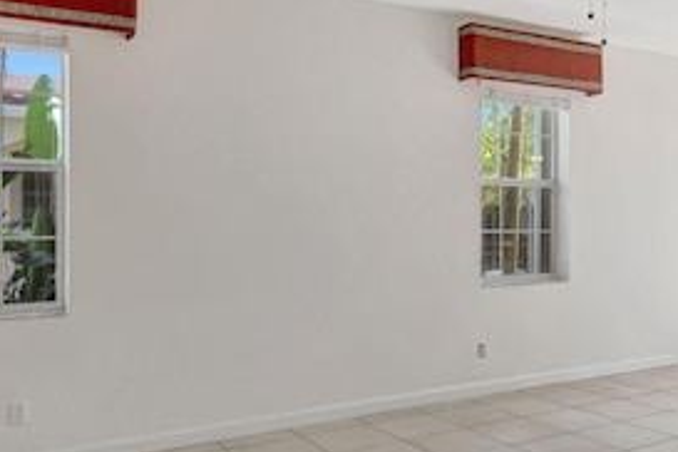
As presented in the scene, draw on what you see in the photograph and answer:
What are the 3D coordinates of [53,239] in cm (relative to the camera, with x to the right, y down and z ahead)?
(-148, 7, 420)

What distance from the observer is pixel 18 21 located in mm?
3955

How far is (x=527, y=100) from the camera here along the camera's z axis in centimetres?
543

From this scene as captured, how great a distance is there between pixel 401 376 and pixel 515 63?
7.71 ft

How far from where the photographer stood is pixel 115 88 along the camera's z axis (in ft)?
13.8

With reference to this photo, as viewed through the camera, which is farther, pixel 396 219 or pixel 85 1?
pixel 396 219

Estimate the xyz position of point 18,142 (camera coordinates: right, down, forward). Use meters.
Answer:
(-1.63, -0.44, 4.14)

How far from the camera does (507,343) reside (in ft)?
17.6

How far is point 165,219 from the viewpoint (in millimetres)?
4324

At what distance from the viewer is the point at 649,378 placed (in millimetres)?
5640

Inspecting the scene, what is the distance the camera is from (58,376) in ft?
13.5

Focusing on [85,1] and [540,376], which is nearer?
[85,1]

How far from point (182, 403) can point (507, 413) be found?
6.71ft

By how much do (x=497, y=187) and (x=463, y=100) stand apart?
739 millimetres

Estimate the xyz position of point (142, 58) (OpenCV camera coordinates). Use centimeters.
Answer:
(-105, -93, 426)

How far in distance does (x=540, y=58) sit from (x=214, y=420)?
10.9 ft

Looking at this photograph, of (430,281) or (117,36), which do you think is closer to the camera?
(117,36)

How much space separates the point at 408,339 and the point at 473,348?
0.55 metres

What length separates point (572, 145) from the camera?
5630 millimetres

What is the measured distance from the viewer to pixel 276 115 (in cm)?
458

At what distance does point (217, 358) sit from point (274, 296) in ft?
1.59
